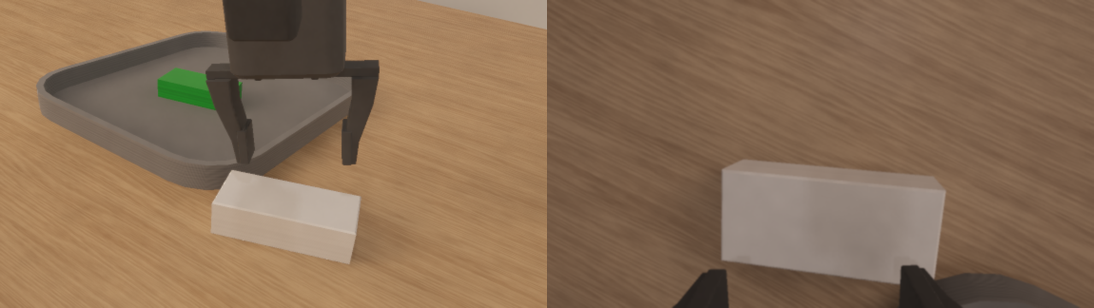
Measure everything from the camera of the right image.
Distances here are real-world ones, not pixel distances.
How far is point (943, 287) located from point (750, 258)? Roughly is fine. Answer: Just about 4 inches.
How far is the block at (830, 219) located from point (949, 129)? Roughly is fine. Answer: Just about 3 inches.
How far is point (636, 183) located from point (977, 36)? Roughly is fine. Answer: Just about 8 inches.
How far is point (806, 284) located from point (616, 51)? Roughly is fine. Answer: Just about 6 inches.
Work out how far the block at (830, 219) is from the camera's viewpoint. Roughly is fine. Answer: 5 inches, roughly.
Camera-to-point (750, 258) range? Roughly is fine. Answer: I'd say 6 inches.
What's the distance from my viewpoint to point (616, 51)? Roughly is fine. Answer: I'd say 7 inches.
